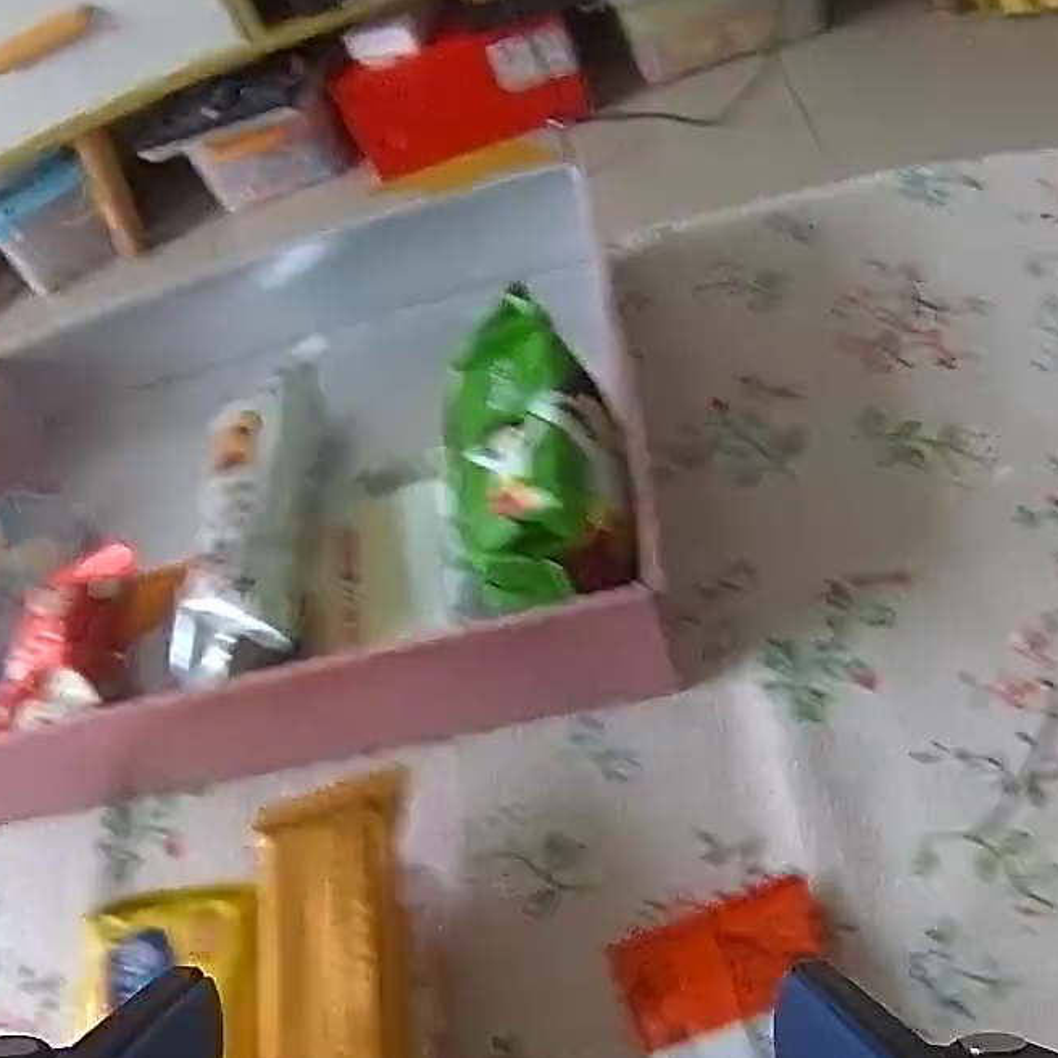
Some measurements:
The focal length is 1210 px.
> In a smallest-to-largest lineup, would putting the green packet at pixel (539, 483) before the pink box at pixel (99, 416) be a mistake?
No
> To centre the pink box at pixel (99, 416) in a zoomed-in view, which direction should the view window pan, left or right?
Left
